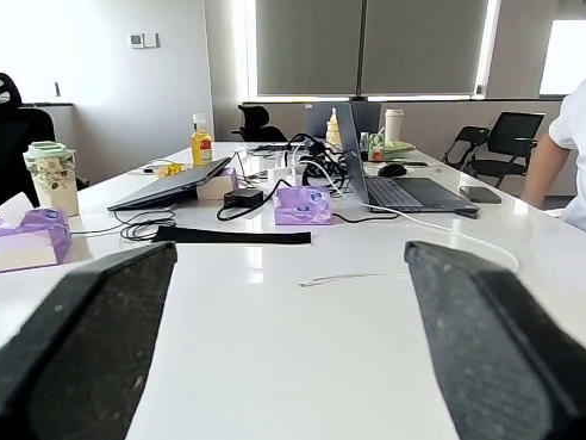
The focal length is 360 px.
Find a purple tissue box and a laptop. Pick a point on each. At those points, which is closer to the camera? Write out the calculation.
Purple tissue box: at (37, 242), depth ~ 53.0 cm
Laptop: at (404, 194), depth ~ 90.6 cm
Depths: 53.0 < 90.6
Closer: purple tissue box
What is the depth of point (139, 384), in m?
0.081
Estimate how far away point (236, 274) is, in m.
0.519
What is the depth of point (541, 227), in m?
0.712
